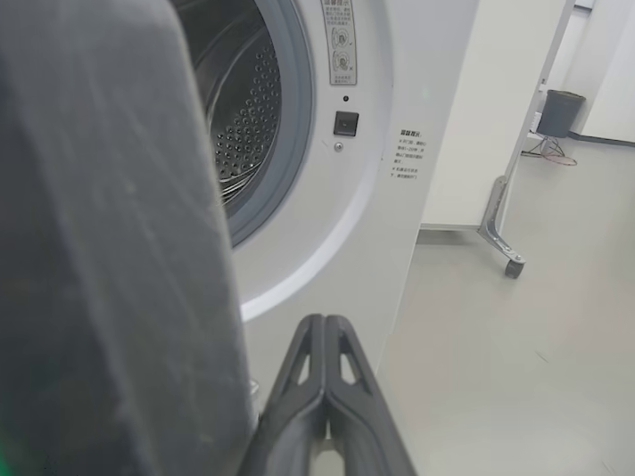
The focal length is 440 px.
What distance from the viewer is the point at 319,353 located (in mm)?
89

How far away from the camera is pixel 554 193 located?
1.947 metres

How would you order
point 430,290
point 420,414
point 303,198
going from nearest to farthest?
point 303,198, point 420,414, point 430,290

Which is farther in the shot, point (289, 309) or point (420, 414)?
point (420, 414)

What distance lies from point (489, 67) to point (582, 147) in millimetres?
2388

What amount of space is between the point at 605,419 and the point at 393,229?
0.621 meters

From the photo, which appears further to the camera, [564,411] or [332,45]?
[564,411]

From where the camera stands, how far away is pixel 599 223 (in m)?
1.689

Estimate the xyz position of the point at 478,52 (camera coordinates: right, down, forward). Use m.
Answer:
(0.373, -0.429, 1.053)

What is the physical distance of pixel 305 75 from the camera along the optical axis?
0.399 m

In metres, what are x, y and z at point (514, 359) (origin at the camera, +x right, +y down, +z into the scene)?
(0.400, 0.248, 0.878)

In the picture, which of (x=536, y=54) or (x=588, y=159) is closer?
(x=536, y=54)

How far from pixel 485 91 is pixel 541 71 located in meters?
0.152

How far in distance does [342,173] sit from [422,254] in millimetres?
838

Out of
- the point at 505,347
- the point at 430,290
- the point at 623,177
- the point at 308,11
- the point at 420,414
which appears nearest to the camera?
the point at 308,11

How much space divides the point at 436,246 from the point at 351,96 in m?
0.943

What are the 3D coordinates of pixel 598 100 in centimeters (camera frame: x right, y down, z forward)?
(189.6, -92.8, 301.8)

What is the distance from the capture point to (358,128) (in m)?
0.429

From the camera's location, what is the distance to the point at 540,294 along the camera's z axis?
113.3 cm

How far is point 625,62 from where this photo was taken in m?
2.929

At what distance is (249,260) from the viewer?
476 millimetres

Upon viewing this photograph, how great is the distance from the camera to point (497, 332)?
3.120ft

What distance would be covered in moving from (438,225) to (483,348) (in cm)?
46.0
